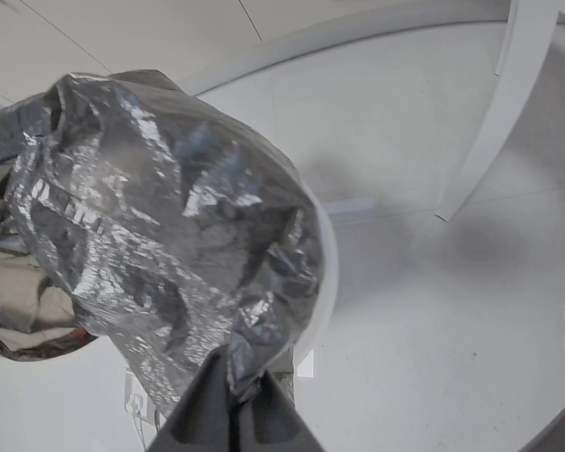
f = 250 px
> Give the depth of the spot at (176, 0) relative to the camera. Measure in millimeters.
332 mm
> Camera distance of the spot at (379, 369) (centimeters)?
34.0 cm
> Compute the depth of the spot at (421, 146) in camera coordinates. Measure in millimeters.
413 mm
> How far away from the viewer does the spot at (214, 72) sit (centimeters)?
55.6 cm
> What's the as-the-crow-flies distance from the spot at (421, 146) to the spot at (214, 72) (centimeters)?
51.4 cm
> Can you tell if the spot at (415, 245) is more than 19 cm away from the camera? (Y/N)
Y
